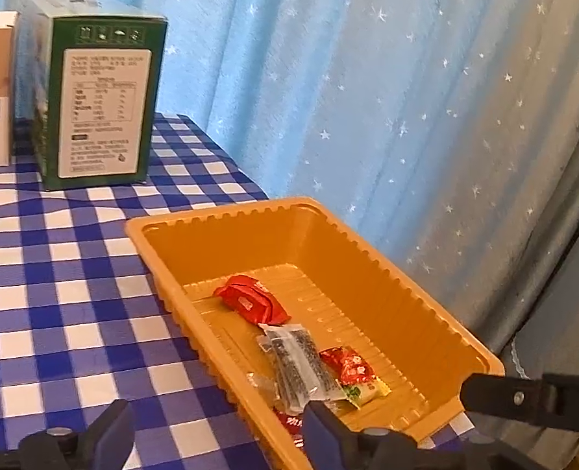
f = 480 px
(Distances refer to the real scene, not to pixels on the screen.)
Next, the distance between pixel column 506, row 341 and pixel column 494, row 166. No need to be exact.
The segment joining pixel column 506, row 341 and pixel column 494, row 166 has a length of 496 millimetres.
Next, the distance between pixel column 370, row 194 and pixel column 427, row 399. No need to be exact.
The segment joining pixel column 370, row 194 and pixel column 427, row 399 has a length of 676 millimetres.
Next, the distance between pixel column 448, row 285 and pixel column 34, row 375. No need to be exact.
The segment joining pixel column 448, row 285 and pixel column 34, row 375 has a length of 1146 millimetres.
What depth does the camera see pixel column 427, row 399 at? No need to be exact.
The distance from the camera to pixel column 427, row 399 is 393 millimetres.
How far does pixel column 360, row 445 lie from the point of view of this shot? No need to be exact.
From where the picture was taken, pixel column 360, row 445 is about 97 millimetres away.
What's the camera's distance to pixel column 506, row 341? No need to be exact.
From where the picture was taken, pixel column 506, row 341 is about 1259 millimetres away.
How far away from the viewer does pixel column 448, row 285 sit? No need to be exact.
The depth of pixel column 448, row 285 is 1267 millimetres.
